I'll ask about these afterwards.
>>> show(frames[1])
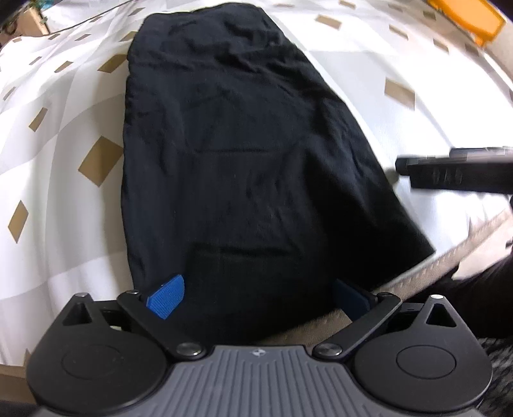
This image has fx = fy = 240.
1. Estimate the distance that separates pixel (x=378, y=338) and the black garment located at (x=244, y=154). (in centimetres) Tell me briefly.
Just about 15.6 centimeters.
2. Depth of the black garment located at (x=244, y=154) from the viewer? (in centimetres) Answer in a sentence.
It's about 18.1 centimeters away.
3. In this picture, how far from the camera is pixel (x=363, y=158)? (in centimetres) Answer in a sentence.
I'd estimate 18.1 centimeters.
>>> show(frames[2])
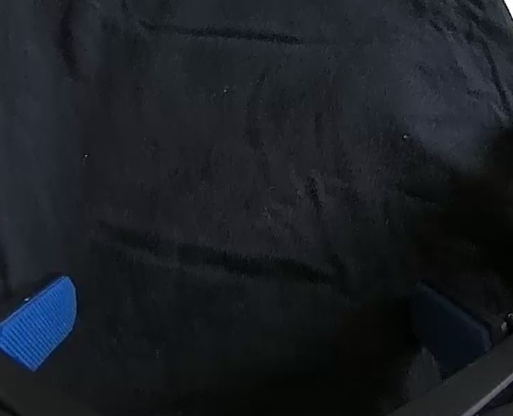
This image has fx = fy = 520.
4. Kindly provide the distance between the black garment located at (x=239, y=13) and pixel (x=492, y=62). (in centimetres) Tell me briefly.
Estimated: 9.8 centimeters.
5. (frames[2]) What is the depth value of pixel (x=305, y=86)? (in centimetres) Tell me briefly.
17.2 centimeters or so.
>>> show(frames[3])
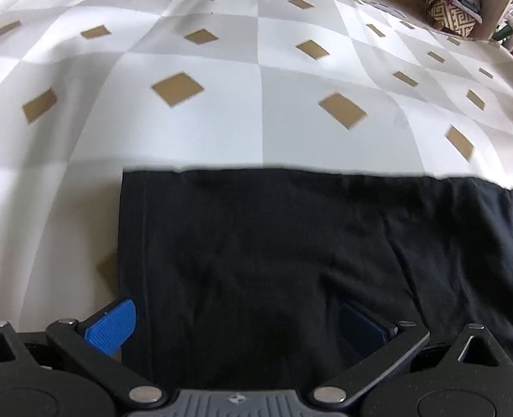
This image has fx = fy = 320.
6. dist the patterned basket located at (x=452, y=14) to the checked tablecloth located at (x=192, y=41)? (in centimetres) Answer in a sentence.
They're about 177.9 centimeters apart.
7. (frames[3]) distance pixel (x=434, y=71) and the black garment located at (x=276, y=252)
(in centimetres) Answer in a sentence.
I get 56.6 centimeters.
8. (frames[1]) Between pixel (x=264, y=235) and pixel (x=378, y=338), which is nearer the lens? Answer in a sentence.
The closer one is pixel (x=378, y=338).
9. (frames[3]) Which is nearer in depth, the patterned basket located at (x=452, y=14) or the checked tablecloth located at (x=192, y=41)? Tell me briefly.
The checked tablecloth, it seems.
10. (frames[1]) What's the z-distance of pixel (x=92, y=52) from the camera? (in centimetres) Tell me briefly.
About 31.7 centimeters from the camera.
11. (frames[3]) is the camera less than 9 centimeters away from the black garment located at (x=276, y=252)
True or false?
false
